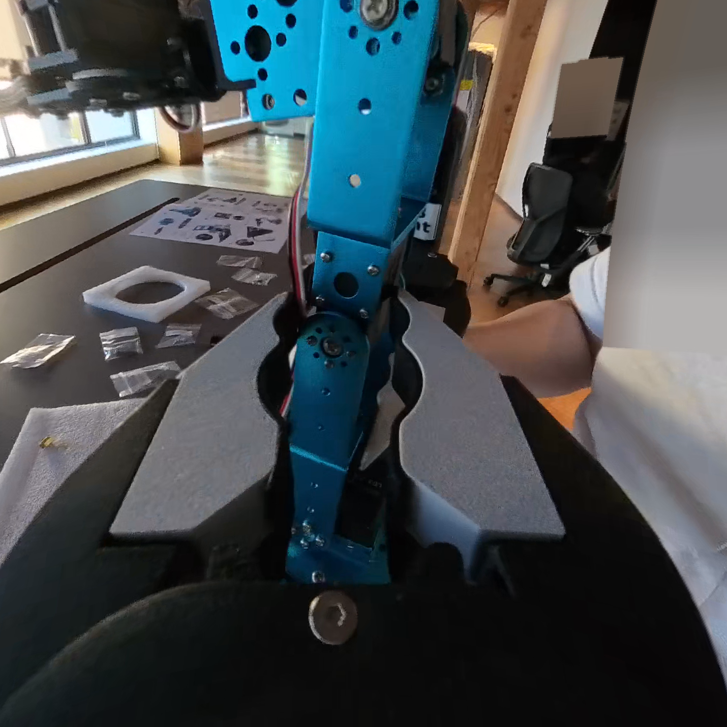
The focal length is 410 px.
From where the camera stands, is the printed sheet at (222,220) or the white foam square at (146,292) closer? The white foam square.
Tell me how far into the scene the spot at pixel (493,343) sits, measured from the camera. Approx. 38.3 cm.
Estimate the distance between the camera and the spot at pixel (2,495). Approx. 29.2 cm.
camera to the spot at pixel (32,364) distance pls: Approx. 40.9 cm.
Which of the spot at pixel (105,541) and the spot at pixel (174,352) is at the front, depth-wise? The spot at pixel (105,541).
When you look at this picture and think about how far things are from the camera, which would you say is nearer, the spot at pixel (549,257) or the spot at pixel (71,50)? The spot at pixel (71,50).
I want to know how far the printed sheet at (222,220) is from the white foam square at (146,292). Approx. 33.0 cm.
